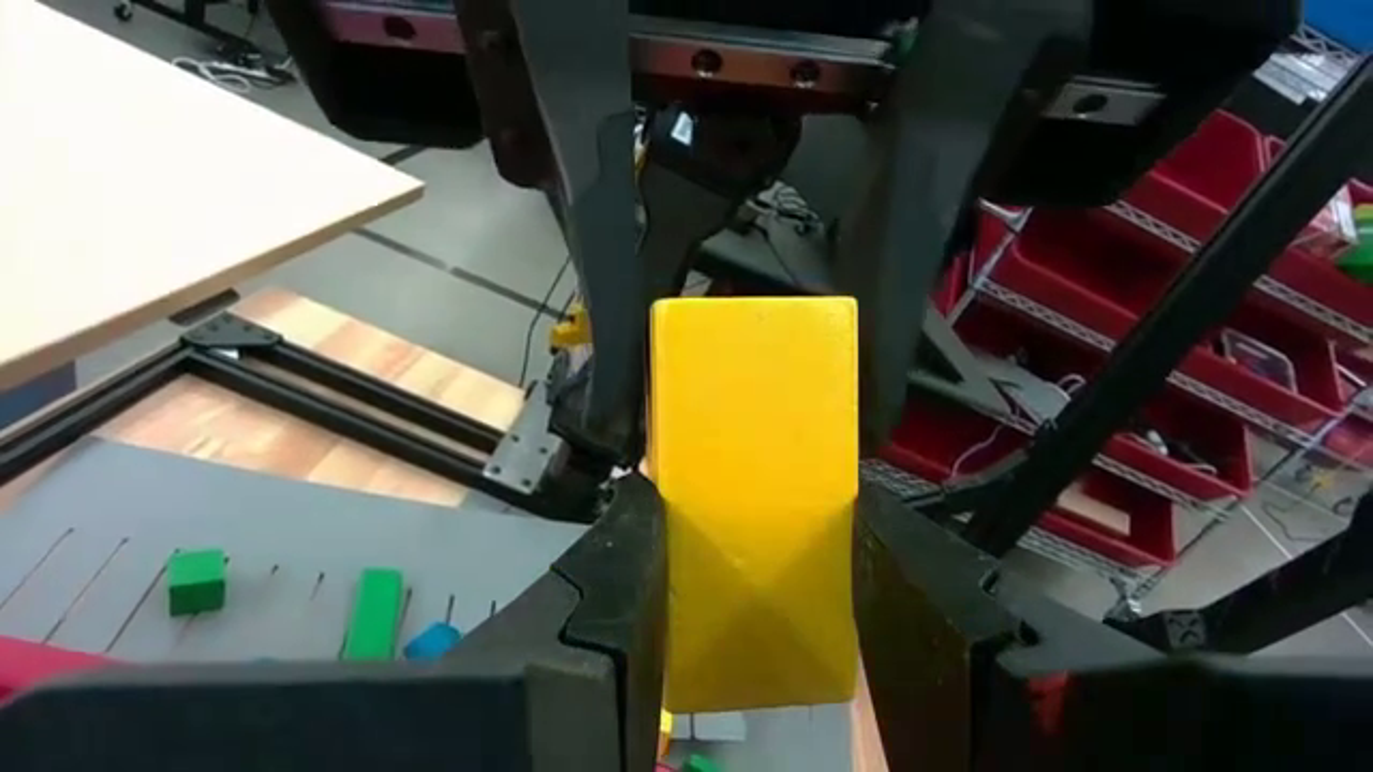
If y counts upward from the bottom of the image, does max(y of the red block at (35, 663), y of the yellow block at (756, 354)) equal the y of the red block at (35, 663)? No
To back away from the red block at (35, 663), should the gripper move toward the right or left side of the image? Right
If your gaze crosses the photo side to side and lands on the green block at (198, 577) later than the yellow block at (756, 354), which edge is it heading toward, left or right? Left
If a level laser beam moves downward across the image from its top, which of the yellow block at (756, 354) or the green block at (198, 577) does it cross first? The yellow block
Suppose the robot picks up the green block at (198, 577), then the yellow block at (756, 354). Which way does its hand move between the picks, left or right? Right
